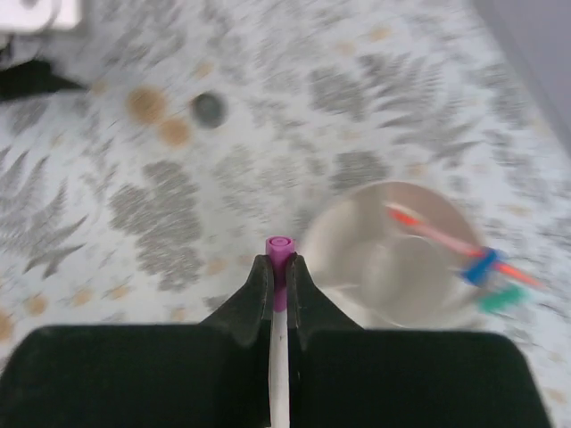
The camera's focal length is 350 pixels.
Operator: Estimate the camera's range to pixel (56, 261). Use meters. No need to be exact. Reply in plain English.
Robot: From the viewpoint of this photo, pixel (56, 261) is 0.34 meters away.
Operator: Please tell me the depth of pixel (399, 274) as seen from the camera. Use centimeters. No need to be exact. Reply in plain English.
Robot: From the lens, pixel (399, 274) is about 26 centimeters away.
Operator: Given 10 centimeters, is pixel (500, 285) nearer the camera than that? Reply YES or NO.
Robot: NO
